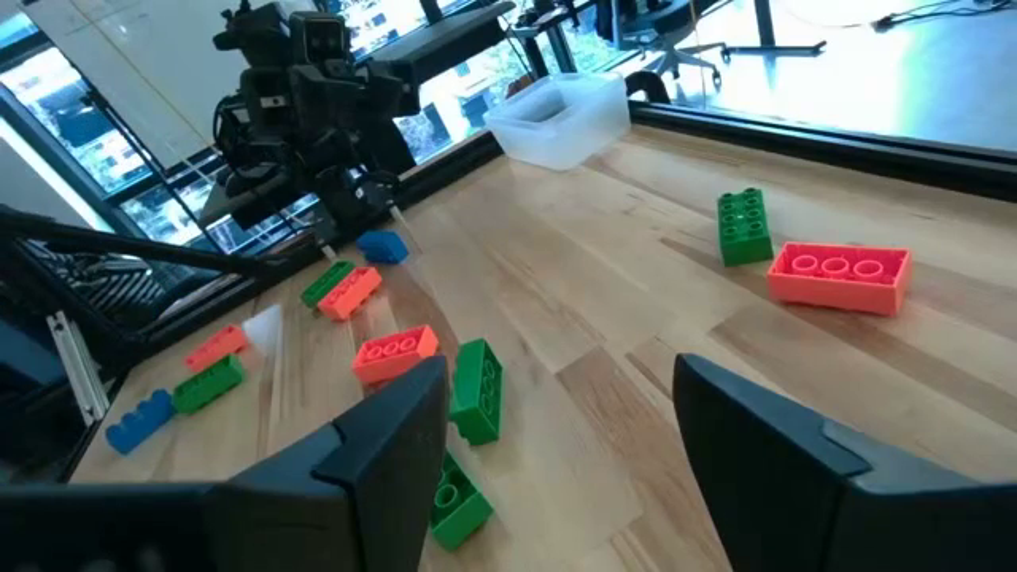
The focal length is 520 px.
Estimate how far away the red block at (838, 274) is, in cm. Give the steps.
True size: about 3.6 cm
Opposite edges: (835, 307), (842, 247)
Size in pixels = sqrt((842 - 835)^2 + (307 - 247)^2) = 60 px
Depth = focal length * true size / size in pixels = 520 * 3.6 / 60 = 31.2 cm
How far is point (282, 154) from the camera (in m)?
0.661
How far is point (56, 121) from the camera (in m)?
2.907
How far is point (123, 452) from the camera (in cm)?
50.6
